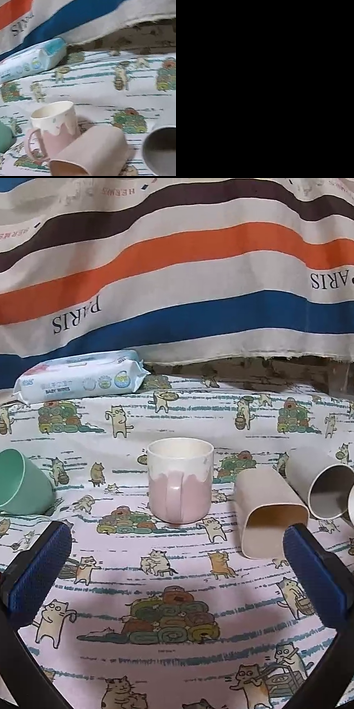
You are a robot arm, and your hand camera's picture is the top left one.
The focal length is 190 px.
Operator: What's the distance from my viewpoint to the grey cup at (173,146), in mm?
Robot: Approximately 258 millimeters.
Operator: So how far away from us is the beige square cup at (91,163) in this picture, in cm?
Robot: Around 19.4 centimeters.
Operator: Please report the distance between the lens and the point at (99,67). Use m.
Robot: 0.367 meters, roughly.
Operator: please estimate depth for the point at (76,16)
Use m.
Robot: The camera is 0.421 meters from the point at (76,16).
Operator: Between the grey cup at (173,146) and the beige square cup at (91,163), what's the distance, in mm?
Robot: Best guess: 144 millimeters.
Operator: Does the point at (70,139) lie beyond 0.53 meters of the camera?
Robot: No
